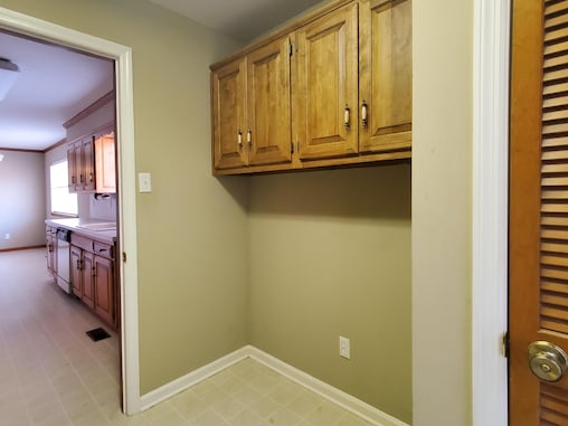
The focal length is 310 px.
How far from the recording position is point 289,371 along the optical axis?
216 cm

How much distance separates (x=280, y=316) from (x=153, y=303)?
2.87ft

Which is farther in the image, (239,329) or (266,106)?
(239,329)

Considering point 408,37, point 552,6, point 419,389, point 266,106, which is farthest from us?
point 266,106

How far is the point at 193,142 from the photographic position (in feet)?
6.61

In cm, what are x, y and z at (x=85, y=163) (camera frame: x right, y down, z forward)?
(-261, -65, 384)

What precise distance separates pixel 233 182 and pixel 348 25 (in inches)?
50.2

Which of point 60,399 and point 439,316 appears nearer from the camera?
point 439,316

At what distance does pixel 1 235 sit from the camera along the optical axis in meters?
6.59

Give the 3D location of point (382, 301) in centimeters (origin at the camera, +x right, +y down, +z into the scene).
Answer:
(53, 48, 170)

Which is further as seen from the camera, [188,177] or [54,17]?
[188,177]

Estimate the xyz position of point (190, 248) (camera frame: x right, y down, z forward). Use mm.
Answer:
(-637, 238, 2033)

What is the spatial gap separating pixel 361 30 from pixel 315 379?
2.00 m

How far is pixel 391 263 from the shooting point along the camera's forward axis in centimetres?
166

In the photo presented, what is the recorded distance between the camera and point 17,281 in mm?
4402

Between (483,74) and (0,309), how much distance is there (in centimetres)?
472

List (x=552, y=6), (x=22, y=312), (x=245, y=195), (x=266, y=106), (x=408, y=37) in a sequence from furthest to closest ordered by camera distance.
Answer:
(x=22, y=312), (x=245, y=195), (x=266, y=106), (x=408, y=37), (x=552, y=6)

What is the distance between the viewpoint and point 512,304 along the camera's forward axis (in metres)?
0.79

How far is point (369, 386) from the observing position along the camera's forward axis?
1778 mm

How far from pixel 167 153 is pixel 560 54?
180cm

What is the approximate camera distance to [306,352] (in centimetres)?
207

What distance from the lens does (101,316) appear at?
2.95 metres

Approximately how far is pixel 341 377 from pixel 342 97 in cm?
160
